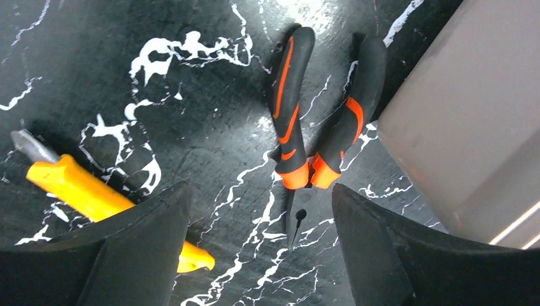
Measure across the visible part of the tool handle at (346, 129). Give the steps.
True span ≈ 9.3 cm
Edges: (322, 187), (383, 42)
Span in pixels = √((383 − 322)² + (187 − 42)²) = 157 px
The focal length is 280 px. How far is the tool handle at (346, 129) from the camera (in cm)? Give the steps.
Depth = focal length × true span / span in pixels = 280 × 9.3 / 157 = 16.6 cm
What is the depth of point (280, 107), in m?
0.15
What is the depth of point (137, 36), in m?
0.14
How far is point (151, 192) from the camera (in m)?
0.19
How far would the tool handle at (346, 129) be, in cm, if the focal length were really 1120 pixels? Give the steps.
Depth = focal length × true span / span in pixels = 1120 × 9.3 / 157 = 66.3 cm
